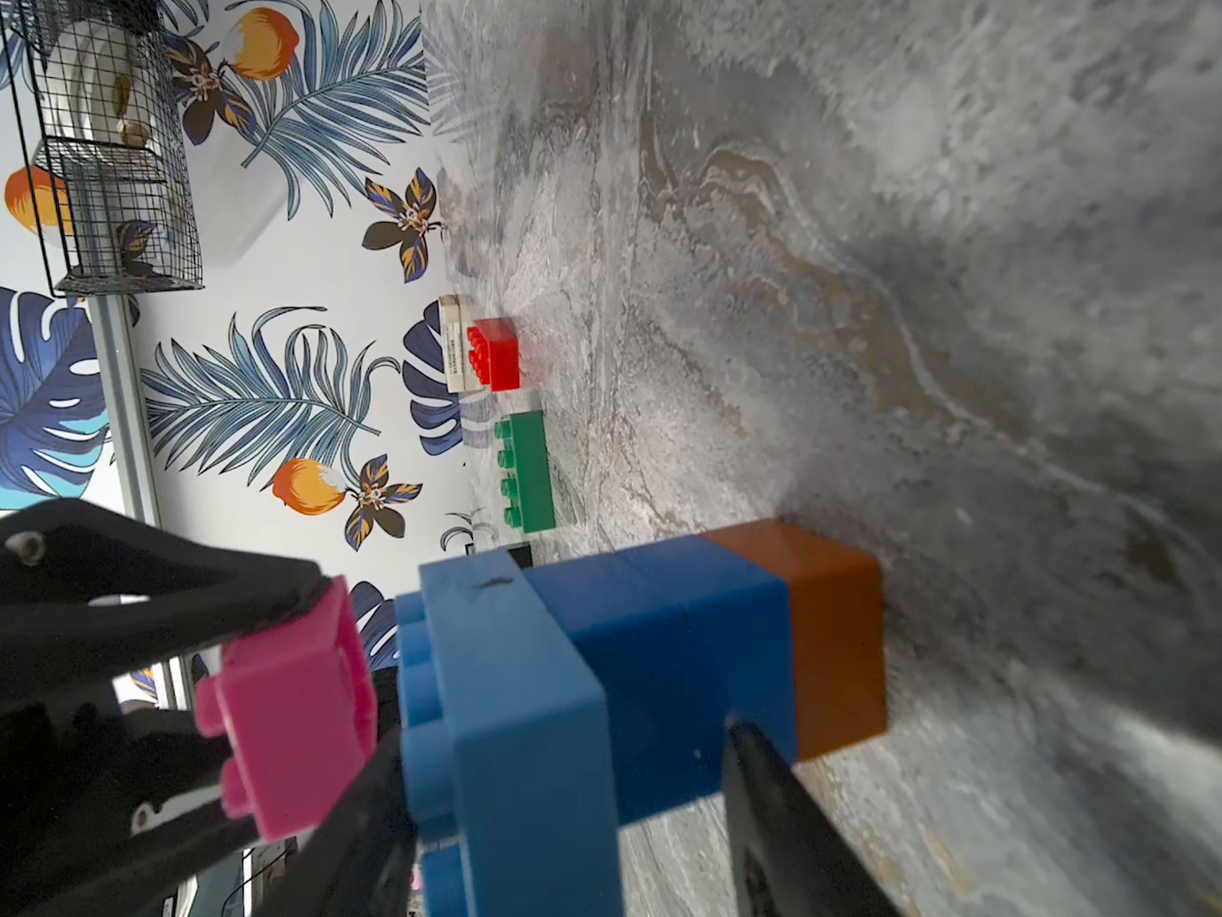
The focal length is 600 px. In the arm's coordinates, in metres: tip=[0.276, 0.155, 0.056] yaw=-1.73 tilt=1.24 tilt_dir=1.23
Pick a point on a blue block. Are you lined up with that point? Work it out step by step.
Blue block: pixel (507, 757)
Where the gripper would land if it went straight down: (863, 681)
Gap right in the picture ≈ 0.019 m (measured in the arm's xy plane; from this camera angle, the point appears left of the landing spot)
Gap up in the picture ≈ 0.024 m (measured in the arm's xy plane; from this camera angle, the point appears below the landing spot)
Picture right, in the arm's axes = (cos(yaw), sin(yaw)) = (cos(-1.73), sin(-1.73)) = (-0.159, -0.987)
Picture up, in the arm's axes = (-sin(yaw), cos(yaw)) = (0.987, -0.159)
Move = gap right * picture right + gap up * picture up = 0.019 * (-0.159, -0.987) + 0.024 * (0.987, -0.159) = (0.021, -0.023) m
Target = tip + move = (0.276, 0.155) + (0.021, -0.023) = (0.297, 0.132) m
Distance to move = sqrt(0.021^2 + (-0.023)^2) = 0.031 m
Lined up (within 0.02 m)? 0.031 >= 0.02, so no
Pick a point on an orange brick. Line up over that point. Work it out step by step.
Orange brick: pixel (831, 576)
Where the gripper would land if it went straight down: (863, 681)
Gap right in the picture ≈ 0.002 m
Gap up in the picture ≈ 0.025 m
Picture right, in the arm's axes = (cos(yaw), sin(yaw)) = (cos(-1.73), sin(-1.73)) = (-0.159, -0.987)
Picture up, in the arm's axes = (-sin(yaw), cos(yaw)) = (0.987, -0.159)
Move = gap right * picture right + gap up * picture up = 0.002 * (-0.159, -0.987) + 0.025 * (0.987, -0.159) = (0.024, -0.006) m
Target = tip + move = (0.276, 0.155) + (0.024, -0.006) = (0.300, 0.149) m
Distance to move = sqrt(0.024^2 + (-0.006)^2) = 0.025 m
Lined up to begin with (within 0.02 m)? 0.025 >= 0.02, so no
